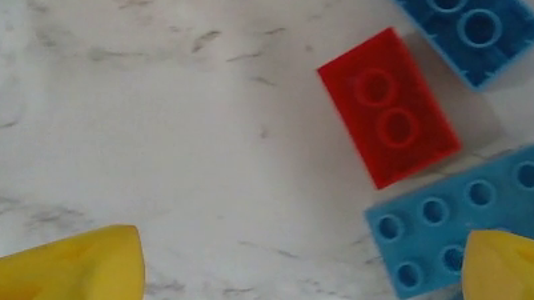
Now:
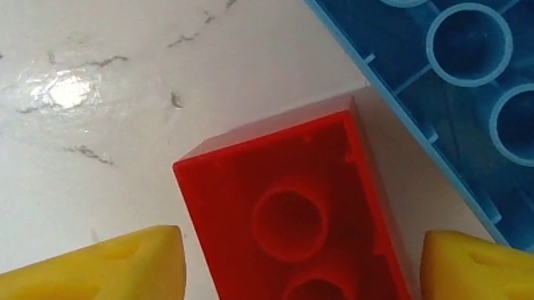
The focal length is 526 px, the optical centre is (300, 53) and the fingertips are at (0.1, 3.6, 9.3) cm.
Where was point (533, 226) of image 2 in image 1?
[482, 75]
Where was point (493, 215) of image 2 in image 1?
[463, 70]
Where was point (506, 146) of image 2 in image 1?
[469, 39]
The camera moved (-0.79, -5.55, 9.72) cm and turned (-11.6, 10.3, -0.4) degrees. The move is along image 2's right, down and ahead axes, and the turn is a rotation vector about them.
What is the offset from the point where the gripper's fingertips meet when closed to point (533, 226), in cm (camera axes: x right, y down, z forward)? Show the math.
Match in image 1: (482, 75)
Lens distortion: small
Corrected for the turn = (482, 75) rotated by (11.6, -10.3, 0.4) degrees = (383, -30)
Disparity in y = -30 − 226 = -256 px
Pixels from centre = -30 − 53 = -83 px
Depth = (focal length × move down − pixels from centre × move ahead) ÷ disparity = (526 × (-5.55) − (-83) × 9.72) ÷ (-256) = (-2919.3 − (-806.76)) ÷ (-256) = -2112.54 ÷ (-256) = 8.3 cm
Right of the camera = (x − centre x) × depth ÷ focal length = (533 − 300) × 8.3 ÷ 526 = 3.7 cm
Down from the camera = (y − centre y) × depth ÷ focal length = (226 − 53) × 8.3 ÷ 526 = 2.7 cm
From the fingertips = (right, down, depth) − fingertips = (3.7, 2.7, 8.3) − (0.1, 3.6, 9.3) = (3.6, -0.9, -1.0) cm
If I closed now, would that point be between the fingertips? maybe
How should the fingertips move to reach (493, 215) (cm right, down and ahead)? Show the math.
Match in image 1: (463, 70)
Lens distortion: small
Corrected for the turn = (463, 70) rotated by (11.6, -10.3, 0.4) degrees = (365, -35)
Disparity in y = -35 − 215 = -250 px
Pixels from centre = -35 − 53 = -88 px
Depth = (focal length × move down − pixels from centre × move ahead) ÷ disparity = (526 × (-5.55) − (-88) × 9.72) ÷ (-250) = (-2919.3 − (-855.36)) ÷ (-250) = -2063.94 ÷ (-250) = 8.3 cm
Right of the camera = (x − centre x) × depth ÷ focal length = (493 − 300) × 8.3 ÷ 526 = 3.0 cm
Down from the camera = (y − centre y) × depth ÷ focal length = (215 − 53) × 8.3 ÷ 526 = 2.6 cm
From the fingertips = (right, down, depth) − fingertips = (3.0, 2.6, 8.3) − (0.1, 3.6, 9.3) = (2.9, -1.0, -1.0) cm
If I closed now, would that point be between the fingertips? maybe
